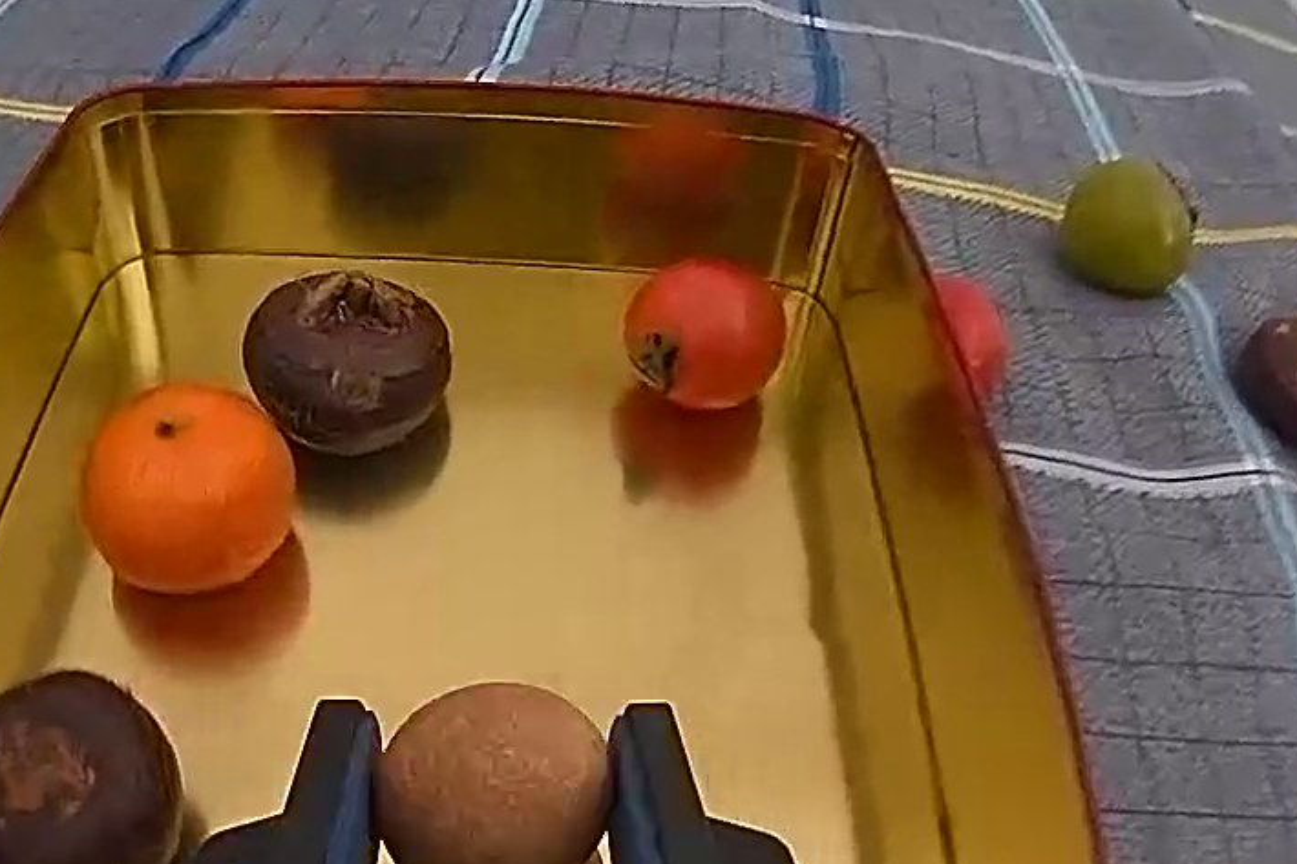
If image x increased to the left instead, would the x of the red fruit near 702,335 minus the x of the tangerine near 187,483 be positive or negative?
negative

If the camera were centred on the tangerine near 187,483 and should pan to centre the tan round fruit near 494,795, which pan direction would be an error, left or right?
left

